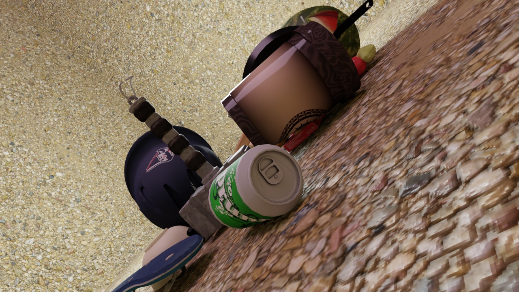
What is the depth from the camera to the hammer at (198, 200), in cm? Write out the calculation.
Opposite edges: (252, 145), (187, 234)
True span across the view ≈ 24.6 cm
Apparent span = √((252 − 187)² + (234 − 145)²) = 110 px
Focal length ≈ 370 px
Distance = focal length × true span / apparent span = 370 × 24.6 / 110 = 82.7 cm
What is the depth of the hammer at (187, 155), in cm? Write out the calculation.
Opposite edges: (129, 76), (208, 238)
True span across the view ≈ 34.0 cm
Apparent span = √((208 − 129)² + (238 − 76)²) = 180 px
Distance = focal length × true span / apparent span = 370 × 34.0 / 180 = 69.9 cm
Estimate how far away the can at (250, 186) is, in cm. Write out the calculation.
Opposite edges: (209, 190), (303, 190)
True span across the view ≈ 12.4 cm
Apparent span = 303 − 209 = 94 px
Distance = focal length × true span / apparent span = 370 × 12.4 / 94 = 48.8 cm
